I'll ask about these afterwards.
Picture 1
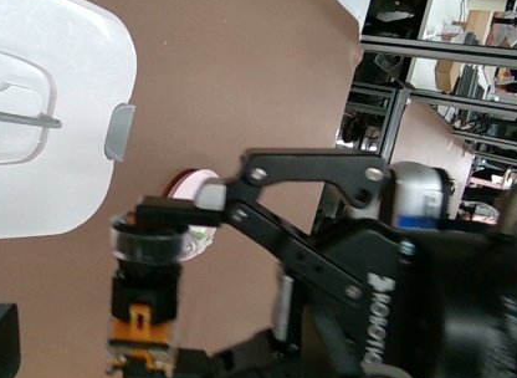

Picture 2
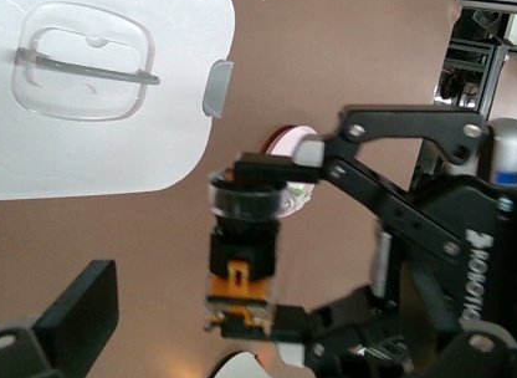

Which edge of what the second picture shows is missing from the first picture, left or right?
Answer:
Left
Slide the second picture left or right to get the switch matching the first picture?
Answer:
Left
